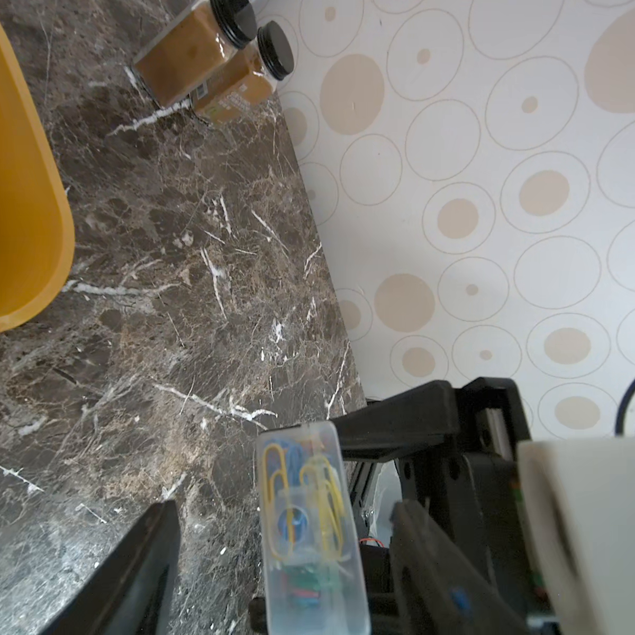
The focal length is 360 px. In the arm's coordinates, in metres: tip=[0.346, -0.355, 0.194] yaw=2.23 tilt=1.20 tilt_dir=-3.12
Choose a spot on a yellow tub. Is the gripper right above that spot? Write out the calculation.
Yellow tub: at (0, 232)
Spot straight below the gripper: (283, 518)
Error right in the picture ≈ -0.038 m
Error up in the picture ≈ 0.123 m
Picture right, in the arm's axes = (cos(yaw), sin(yaw)) = (cos(2.23), sin(2.23)) = (-0.612, 0.790)
Picture up, in the arm's axes = (-sin(yaw), cos(yaw)) = (-0.790, -0.612)
Move = error right × picture right + error up × picture up = -0.038 × (-0.612, 0.790) + 0.123 × (-0.790, -0.612) = (-0.074, -0.105) m
New position = tip + move = (0.346, -0.355) + (-0.074, -0.105) = (0.272, -0.460) m
Length of the move = √((-0.074)² + (-0.105)²) = 0.128 m
Lined up (within 0.02 m)? 0.128 ≥ 0.02, so no
